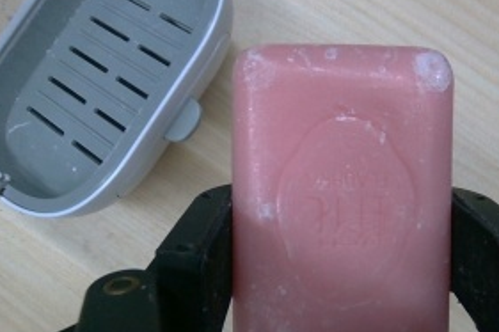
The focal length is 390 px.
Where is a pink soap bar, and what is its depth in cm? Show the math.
Location: (343, 141)
Edge pixels: (233, 205), (450, 205)
Span in the image = 450 - 233 = 217 px
Actual span: about 4.8 cm
Depth = focal length * actual span / span in the image = 390 * 4.8 / 217 = 8.6 cm
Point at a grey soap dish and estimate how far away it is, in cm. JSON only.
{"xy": [102, 68], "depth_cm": 17.6}
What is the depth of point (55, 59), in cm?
17.7
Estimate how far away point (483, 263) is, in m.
0.077
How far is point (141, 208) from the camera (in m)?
0.198
